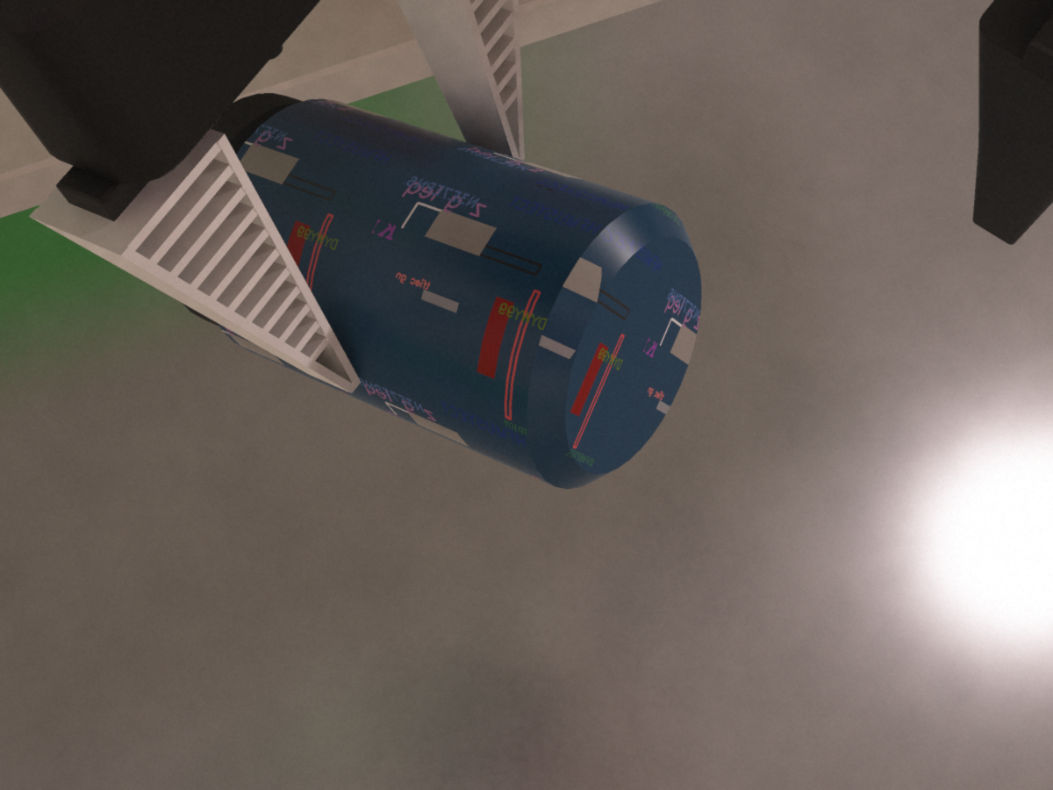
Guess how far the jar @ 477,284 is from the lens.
1.1 feet

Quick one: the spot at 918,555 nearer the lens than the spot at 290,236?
no

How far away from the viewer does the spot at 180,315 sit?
4.2 feet

